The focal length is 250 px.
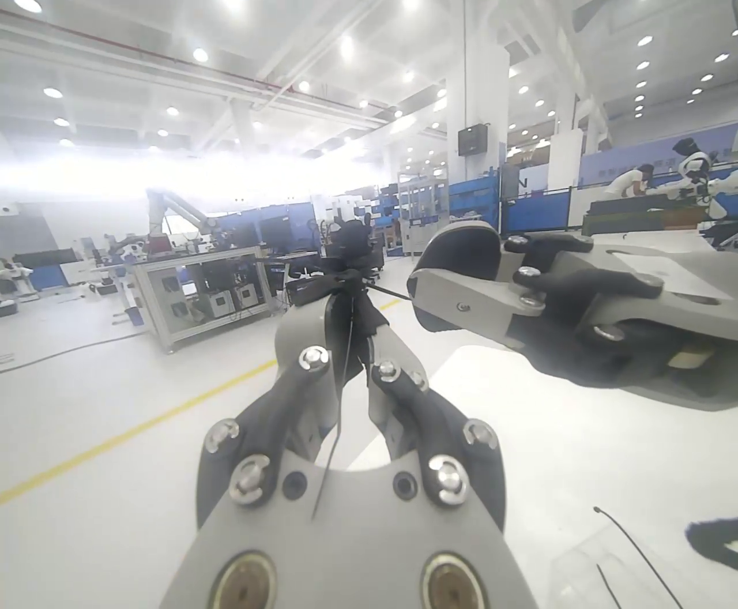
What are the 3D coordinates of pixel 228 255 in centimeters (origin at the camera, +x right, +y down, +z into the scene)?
(-147.4, -54.8, 299.7)

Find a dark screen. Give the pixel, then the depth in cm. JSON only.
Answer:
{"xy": [474, 141], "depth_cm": 630.4}

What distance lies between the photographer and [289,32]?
7619 millimetres

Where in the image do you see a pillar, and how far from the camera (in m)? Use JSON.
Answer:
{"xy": [480, 68], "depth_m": 6.140}

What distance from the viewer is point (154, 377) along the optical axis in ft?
7.335

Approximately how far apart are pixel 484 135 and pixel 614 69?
7.725 m

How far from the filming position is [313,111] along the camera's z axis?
9975mm

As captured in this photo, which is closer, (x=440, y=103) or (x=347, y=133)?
(x=440, y=103)

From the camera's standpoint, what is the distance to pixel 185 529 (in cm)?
101.6

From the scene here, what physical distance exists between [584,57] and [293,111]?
1037.1 cm

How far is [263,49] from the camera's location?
8074 millimetres

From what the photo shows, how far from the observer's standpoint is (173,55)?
8166 mm

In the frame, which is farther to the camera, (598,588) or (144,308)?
(144,308)

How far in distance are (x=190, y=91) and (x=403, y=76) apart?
24.384ft

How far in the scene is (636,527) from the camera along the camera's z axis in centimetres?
29.8

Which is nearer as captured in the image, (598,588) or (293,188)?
(598,588)

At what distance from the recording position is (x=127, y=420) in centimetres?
172.2

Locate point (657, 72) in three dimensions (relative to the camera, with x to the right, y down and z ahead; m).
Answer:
(9.997, -7.609, 8.494)

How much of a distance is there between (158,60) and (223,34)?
2.375 m
